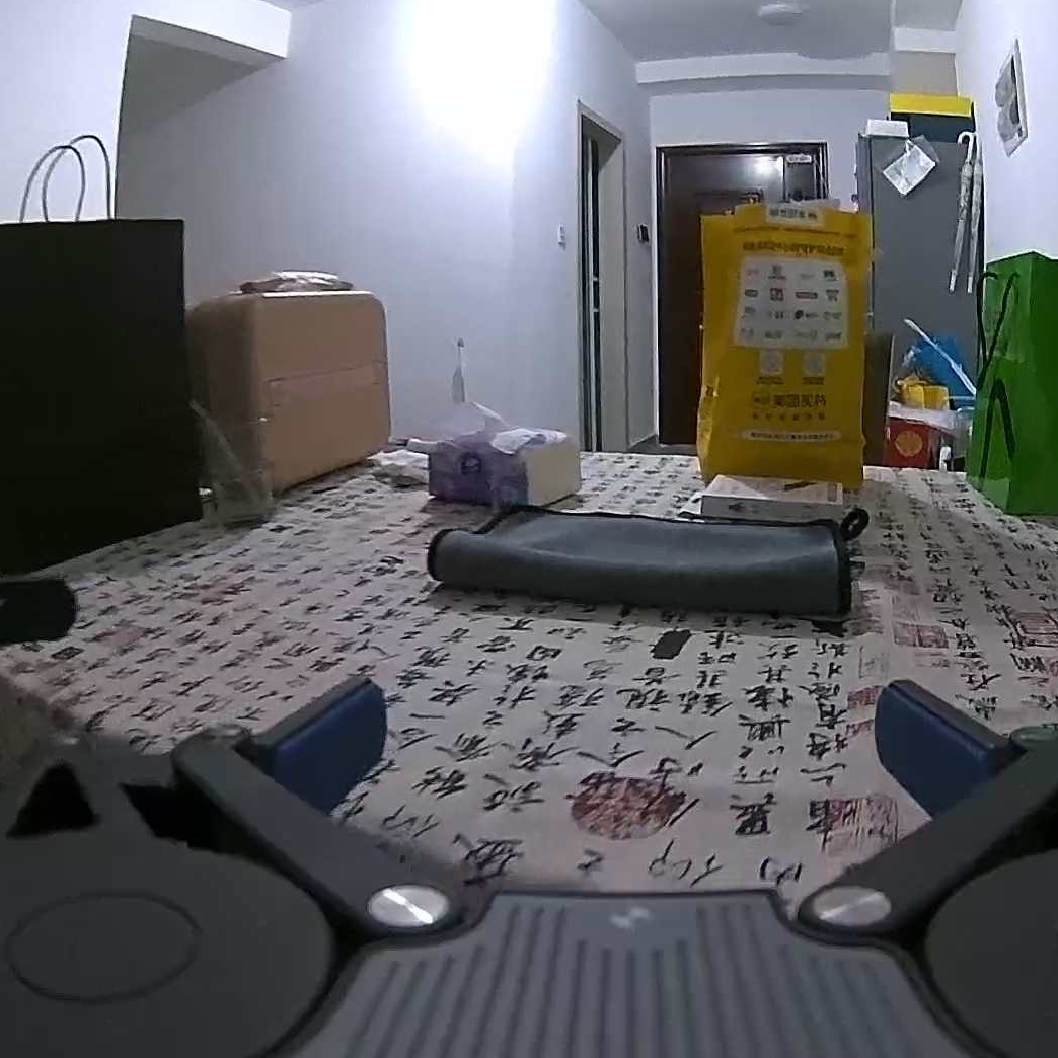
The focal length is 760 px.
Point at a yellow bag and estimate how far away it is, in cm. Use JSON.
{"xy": [785, 273], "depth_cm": 73.8}
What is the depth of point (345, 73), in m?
3.097
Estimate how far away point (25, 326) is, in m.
0.505
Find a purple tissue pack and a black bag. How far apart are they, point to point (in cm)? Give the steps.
Purple tissue pack: pixel (521, 465), depth ≈ 73.0 cm
Black bag: pixel (65, 318), depth ≈ 54.2 cm
Gap across the image ≈ 44.6 cm
Depth gap = 73.0 − 54.2 = 18.8 cm
Total distance = √(gap across the image² + depth gap²) = √(44.6² + 18.8²) = 48.4 cm
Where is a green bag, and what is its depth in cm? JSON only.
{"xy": [1039, 305], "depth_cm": 66.5}
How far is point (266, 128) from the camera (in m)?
3.248
